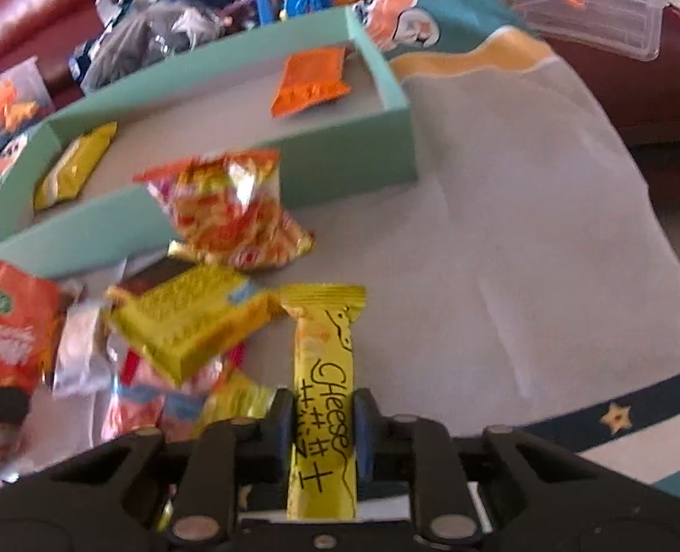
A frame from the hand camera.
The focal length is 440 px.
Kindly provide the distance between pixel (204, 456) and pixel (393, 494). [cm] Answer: They're about 12.0 cm apart.
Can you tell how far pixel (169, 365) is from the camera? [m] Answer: About 0.184 m from the camera.
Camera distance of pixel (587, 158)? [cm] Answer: The depth is 27.0 cm.
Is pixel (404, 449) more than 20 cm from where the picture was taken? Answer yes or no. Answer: No.
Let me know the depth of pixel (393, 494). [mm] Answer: Depth: 168 mm.
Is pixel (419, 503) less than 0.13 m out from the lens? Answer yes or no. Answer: Yes.
